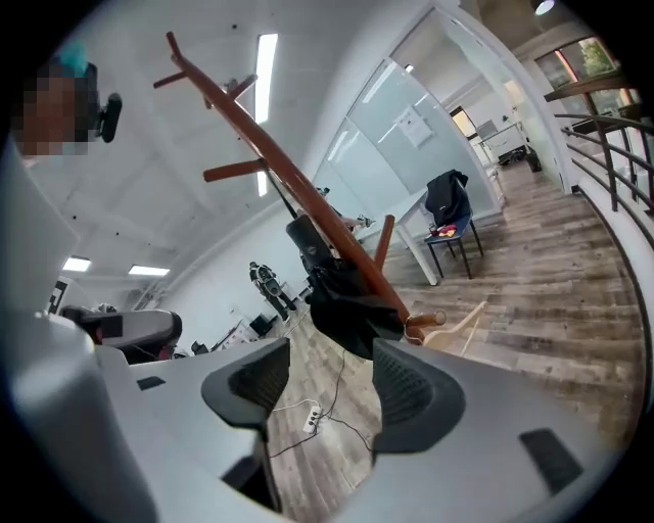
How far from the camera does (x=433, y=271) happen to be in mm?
1606

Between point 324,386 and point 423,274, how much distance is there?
167.6 centimetres

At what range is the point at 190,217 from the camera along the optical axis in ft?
10.774

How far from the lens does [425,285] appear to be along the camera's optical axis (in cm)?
152.9

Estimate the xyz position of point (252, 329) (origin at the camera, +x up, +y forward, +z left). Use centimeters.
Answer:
(-195.6, 407.5, 228.7)

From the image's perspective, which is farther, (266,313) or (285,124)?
(266,313)

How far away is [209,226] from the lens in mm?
3969

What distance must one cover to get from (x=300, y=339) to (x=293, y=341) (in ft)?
0.747

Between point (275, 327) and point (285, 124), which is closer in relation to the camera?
point (285, 124)

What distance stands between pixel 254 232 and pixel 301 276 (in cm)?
209.9

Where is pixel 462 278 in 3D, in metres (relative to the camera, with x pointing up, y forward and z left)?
(-0.144, 1.198, -1.244)

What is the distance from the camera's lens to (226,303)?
4.097 m

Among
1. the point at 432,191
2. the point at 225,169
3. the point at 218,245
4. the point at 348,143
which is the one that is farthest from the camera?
the point at 218,245

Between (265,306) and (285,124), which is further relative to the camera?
(265,306)

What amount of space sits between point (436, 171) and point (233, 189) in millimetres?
4794

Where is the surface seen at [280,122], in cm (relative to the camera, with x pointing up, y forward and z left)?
(304.4, 255.9, 107.9)

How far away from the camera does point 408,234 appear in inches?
50.58

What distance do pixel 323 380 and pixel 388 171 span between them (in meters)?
3.098

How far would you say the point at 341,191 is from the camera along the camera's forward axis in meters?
3.397

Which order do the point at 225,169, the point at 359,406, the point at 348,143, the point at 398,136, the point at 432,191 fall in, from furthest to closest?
the point at 348,143 → the point at 398,136 → the point at 432,191 → the point at 359,406 → the point at 225,169

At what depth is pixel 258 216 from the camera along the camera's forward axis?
14.946ft

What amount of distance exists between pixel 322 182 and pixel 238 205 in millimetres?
2824

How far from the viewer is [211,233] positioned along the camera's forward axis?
156.64 inches
